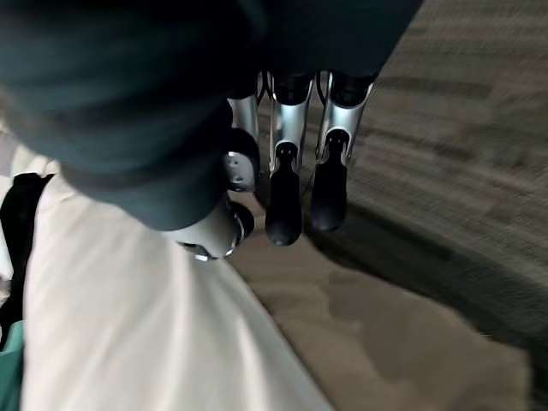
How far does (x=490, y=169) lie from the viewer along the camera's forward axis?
50.8 cm

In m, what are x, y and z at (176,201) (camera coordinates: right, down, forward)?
(-0.024, -0.004, 0.068)

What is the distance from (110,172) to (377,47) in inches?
2.75

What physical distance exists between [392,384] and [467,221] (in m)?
0.54

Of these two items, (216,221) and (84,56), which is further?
(216,221)

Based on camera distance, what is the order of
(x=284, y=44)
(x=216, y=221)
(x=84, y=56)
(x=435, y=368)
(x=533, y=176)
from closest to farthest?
(x=84, y=56), (x=284, y=44), (x=216, y=221), (x=435, y=368), (x=533, y=176)

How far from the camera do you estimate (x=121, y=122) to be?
0.155ft

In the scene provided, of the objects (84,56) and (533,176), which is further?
(533,176)

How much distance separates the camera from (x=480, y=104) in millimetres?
506

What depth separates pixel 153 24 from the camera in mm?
38

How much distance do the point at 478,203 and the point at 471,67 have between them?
27.3 cm

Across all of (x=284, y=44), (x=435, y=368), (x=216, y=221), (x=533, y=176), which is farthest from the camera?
(x=533, y=176)

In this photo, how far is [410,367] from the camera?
153 mm

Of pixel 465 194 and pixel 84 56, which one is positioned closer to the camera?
pixel 84 56

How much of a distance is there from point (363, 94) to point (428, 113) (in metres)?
0.60

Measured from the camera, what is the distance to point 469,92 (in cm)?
51.7

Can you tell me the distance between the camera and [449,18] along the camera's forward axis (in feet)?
1.72

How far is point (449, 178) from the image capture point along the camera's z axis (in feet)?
1.84

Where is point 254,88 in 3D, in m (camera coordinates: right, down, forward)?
(-0.004, -0.043, 0.088)

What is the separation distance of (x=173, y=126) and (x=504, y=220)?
658mm

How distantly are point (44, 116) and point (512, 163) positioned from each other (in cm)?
67.1

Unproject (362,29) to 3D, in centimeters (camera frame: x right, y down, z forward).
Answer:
(2.1, -4.1, 5.7)

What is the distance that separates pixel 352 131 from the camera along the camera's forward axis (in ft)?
0.38
